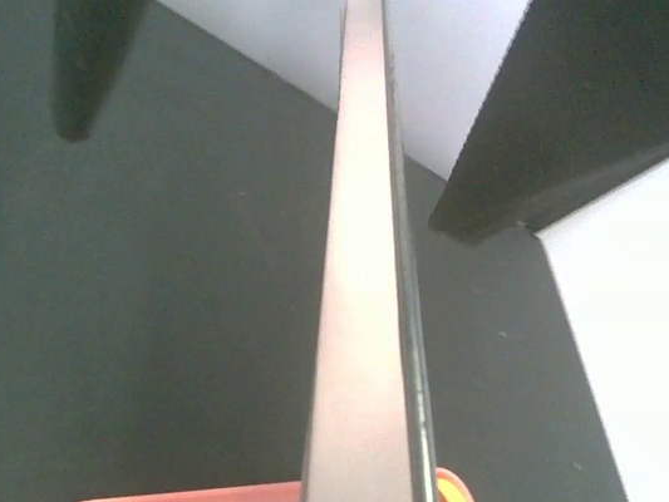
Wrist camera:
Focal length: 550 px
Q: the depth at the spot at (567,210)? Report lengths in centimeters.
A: 79.7 centimeters
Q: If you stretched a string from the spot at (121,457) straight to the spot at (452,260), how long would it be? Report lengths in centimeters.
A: 39.8 centimeters
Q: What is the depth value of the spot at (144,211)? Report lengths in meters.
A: 0.338 meters
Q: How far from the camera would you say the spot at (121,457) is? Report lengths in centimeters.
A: 25.7 centimeters
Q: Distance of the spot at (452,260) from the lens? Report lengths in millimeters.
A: 572 millimeters
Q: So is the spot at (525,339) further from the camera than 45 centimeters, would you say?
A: Yes
